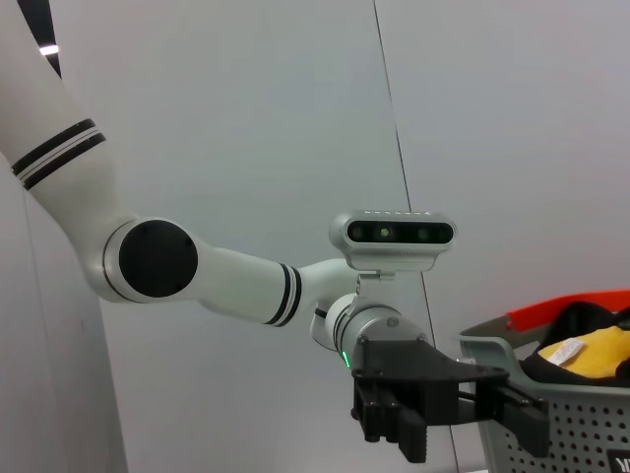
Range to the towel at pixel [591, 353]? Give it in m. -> 0.500 m, roughly.
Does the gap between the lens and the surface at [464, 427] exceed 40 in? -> no
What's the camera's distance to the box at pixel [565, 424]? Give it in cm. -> 45.4 cm.
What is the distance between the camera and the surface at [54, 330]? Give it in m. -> Approximately 1.184 m.
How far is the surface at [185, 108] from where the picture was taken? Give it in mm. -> It's 719 mm away.
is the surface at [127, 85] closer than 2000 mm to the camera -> yes
